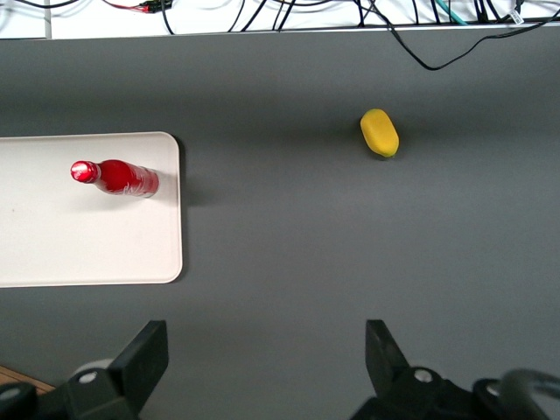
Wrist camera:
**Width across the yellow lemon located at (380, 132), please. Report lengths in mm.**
Around 51 mm

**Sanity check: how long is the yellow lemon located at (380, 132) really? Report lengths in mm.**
Around 86 mm

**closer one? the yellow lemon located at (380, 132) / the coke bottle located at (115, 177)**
The coke bottle

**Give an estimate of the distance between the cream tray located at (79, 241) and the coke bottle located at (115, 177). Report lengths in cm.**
Around 21.3 cm

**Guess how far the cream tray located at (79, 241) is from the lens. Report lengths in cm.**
Around 60.0 cm

